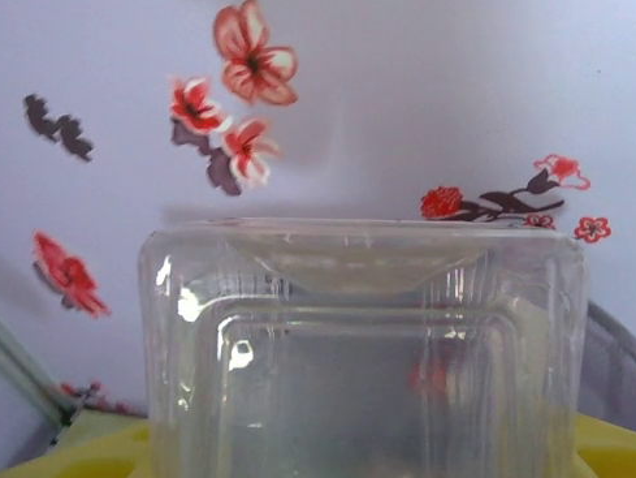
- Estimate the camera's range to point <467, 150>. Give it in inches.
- About 12.4 in
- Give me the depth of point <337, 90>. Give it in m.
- About 0.321 m
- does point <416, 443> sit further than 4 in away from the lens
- Nope
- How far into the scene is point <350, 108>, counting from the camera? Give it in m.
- About 0.325 m
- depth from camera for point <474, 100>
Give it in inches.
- About 11.6 in
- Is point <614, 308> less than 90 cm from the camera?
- Yep
